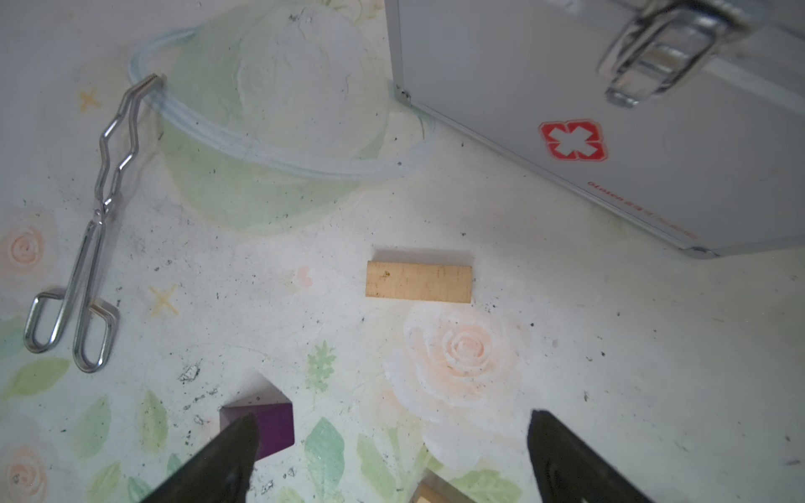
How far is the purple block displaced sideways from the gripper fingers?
left 3.3 in
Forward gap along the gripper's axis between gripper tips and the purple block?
3.0 in
